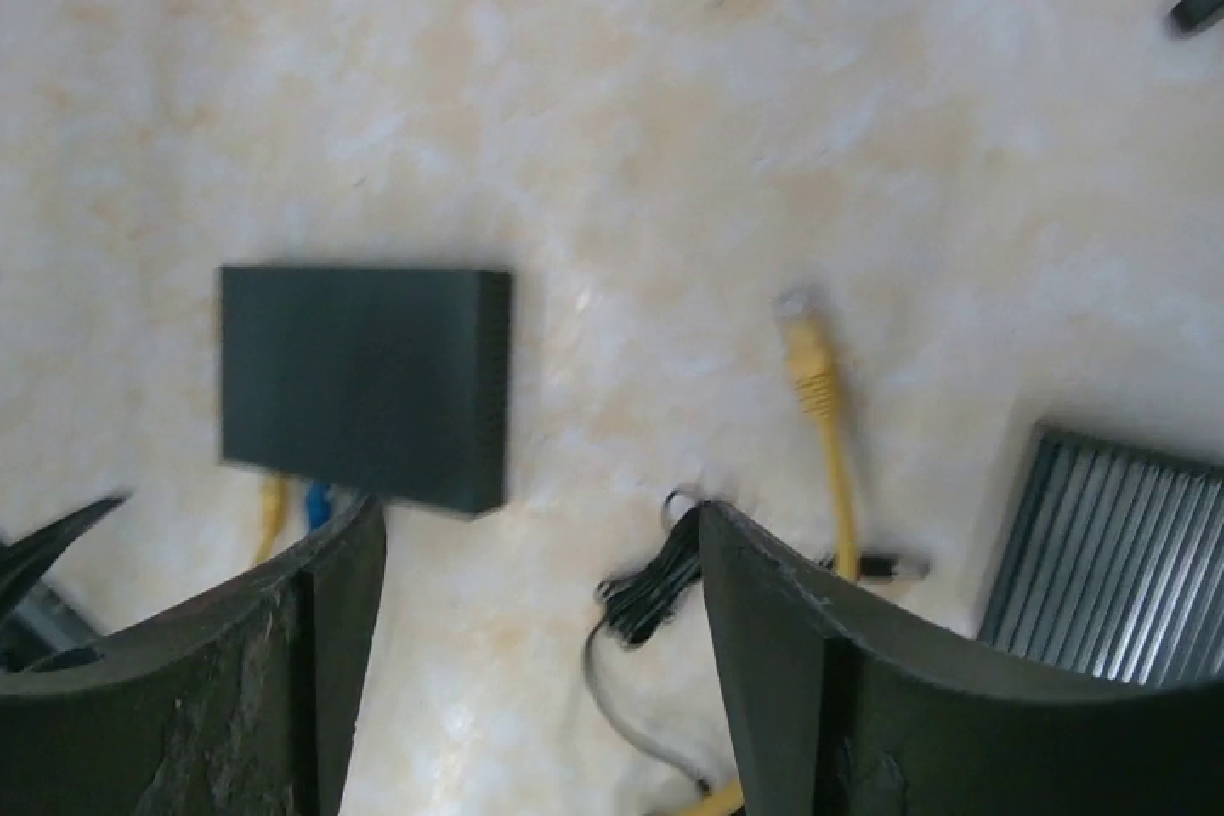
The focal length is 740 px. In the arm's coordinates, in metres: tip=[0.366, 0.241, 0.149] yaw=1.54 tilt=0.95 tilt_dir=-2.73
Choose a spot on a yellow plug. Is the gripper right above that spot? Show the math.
Yellow plug: at (806, 347)
Spot straight below the gripper: (734, 459)
Error right in the image: about 0.025 m
Error up in the image: about 0.039 m
Image right, in the arm's axes = (cos(yaw), sin(yaw)) = (cos(1.54), sin(1.54)) = (0.031, 1.000)
Image up, in the arm's axes = (-sin(yaw), cos(yaw)) = (-1.000, 0.031)
Move = error right * image right + error up * image up = 0.025 * (0.031, 1.000) + 0.039 * (-1.000, 0.031) = (-0.038, 0.026) m
Target = tip + move = (0.366, 0.241) + (-0.038, 0.026) = (0.328, 0.267) m
Distance to move = sqrt((-0.038)^2 + 0.026^2) = 0.046 m
Lined up (within 0.02 m)? 0.046 >= 0.02, so no
